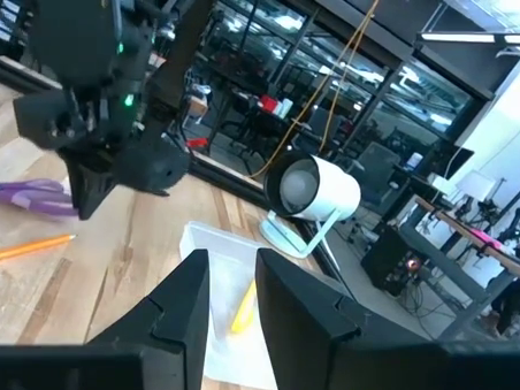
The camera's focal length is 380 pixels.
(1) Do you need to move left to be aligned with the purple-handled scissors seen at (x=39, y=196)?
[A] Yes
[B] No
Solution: [A] Yes
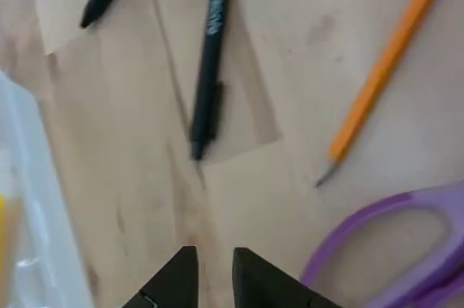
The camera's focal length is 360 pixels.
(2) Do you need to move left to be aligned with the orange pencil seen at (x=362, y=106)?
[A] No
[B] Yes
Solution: [A] No
